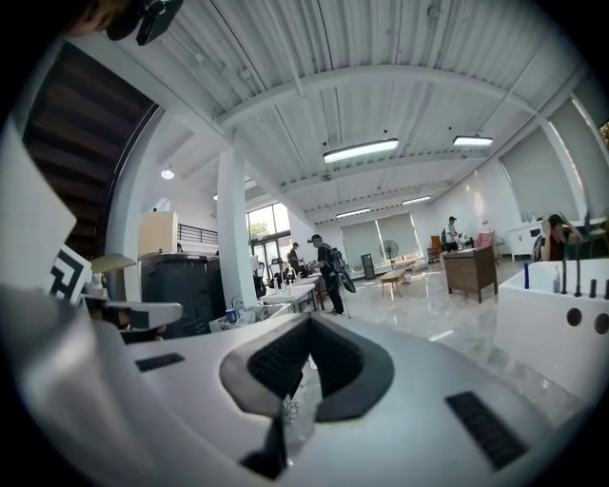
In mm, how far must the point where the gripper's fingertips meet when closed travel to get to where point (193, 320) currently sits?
1305

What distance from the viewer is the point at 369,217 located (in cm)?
416.5

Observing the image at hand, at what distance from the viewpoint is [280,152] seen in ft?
6.628

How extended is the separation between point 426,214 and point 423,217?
0.146 m

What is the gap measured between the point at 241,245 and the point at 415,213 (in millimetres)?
4753

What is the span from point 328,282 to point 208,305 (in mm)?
1801

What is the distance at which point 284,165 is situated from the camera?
2.319 m

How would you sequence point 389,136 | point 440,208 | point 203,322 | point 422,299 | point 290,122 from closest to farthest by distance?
point 203,322 → point 290,122 → point 389,136 → point 422,299 → point 440,208

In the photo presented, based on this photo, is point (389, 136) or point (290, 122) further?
point (389, 136)

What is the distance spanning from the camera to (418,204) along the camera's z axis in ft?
12.494

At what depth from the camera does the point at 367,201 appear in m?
3.907

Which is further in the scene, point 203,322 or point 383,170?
point 383,170

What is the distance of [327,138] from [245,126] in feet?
3.795

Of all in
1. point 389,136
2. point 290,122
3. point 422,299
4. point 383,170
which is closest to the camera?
point 290,122

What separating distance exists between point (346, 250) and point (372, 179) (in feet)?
6.985

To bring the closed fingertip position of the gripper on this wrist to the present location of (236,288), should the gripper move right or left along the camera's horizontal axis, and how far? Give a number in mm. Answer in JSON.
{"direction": "left", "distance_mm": 651}

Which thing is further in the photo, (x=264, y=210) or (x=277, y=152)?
(x=264, y=210)

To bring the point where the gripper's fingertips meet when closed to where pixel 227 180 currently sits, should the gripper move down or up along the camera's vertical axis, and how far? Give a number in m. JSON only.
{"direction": "up", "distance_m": 0.719}

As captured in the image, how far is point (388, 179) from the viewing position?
3.100m

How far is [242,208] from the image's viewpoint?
1.448 metres

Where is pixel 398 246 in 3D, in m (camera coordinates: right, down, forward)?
(2.699, 0.164, 3.949)

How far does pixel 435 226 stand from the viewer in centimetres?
362.9

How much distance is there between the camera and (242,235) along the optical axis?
1.367 m

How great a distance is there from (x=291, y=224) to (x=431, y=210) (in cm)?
441.2

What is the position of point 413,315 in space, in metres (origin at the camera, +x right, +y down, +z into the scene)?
(1.554, 1.099, 1.727)

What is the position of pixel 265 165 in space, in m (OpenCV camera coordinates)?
(-0.741, -1.283, 2.234)

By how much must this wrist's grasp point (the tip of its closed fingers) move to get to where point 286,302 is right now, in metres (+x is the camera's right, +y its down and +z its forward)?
(-0.236, 0.637, 1.426)
